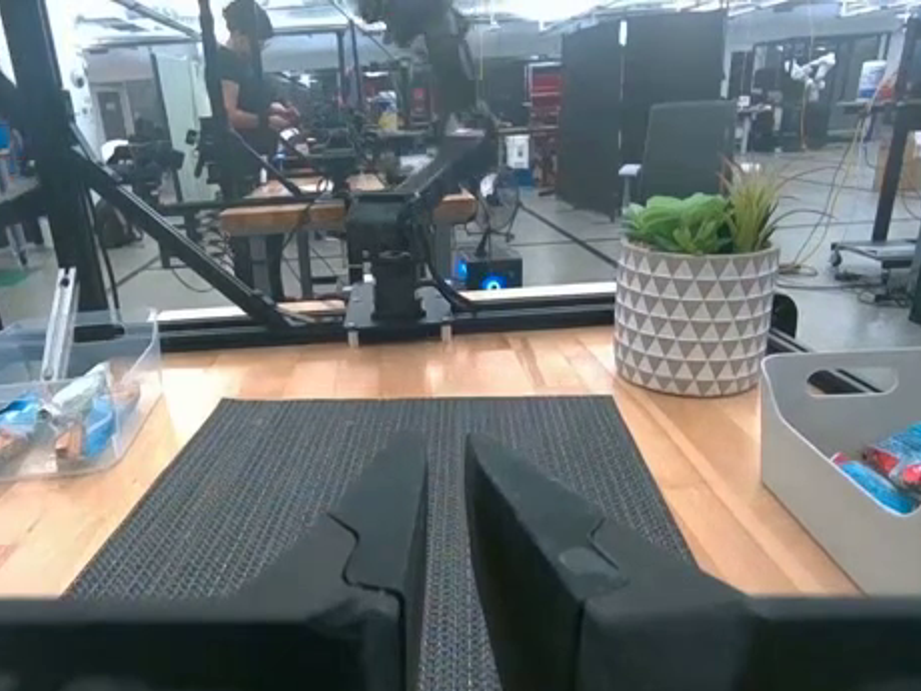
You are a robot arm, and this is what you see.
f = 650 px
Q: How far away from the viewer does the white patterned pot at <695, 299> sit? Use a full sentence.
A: The depth of the white patterned pot at <695, 299> is 53.0 cm.
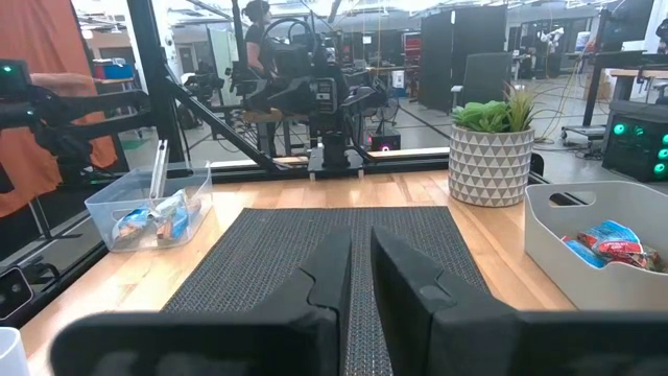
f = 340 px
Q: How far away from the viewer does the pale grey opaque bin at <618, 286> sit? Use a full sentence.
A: The depth of the pale grey opaque bin at <618, 286> is 27.7 cm.
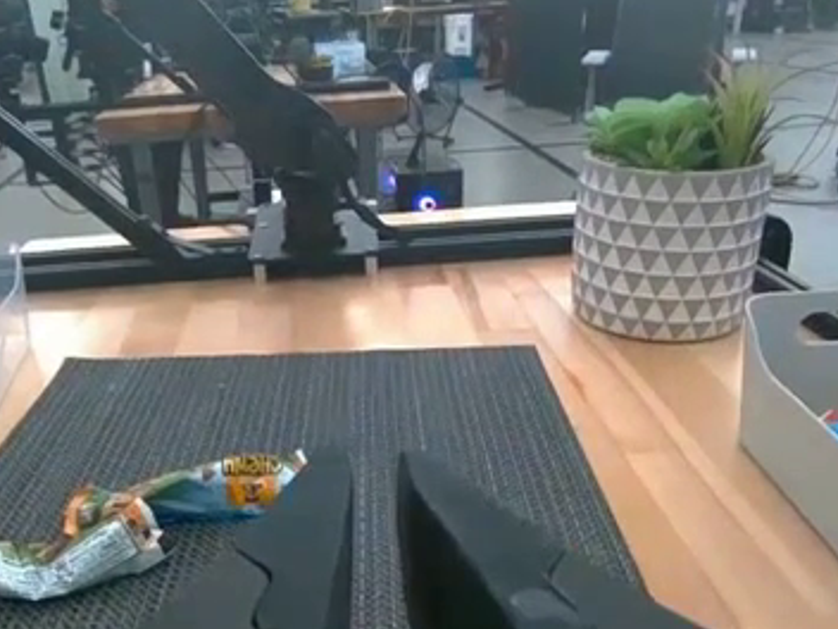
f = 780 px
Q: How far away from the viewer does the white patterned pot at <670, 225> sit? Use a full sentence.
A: The depth of the white patterned pot at <670, 225> is 52.4 cm.
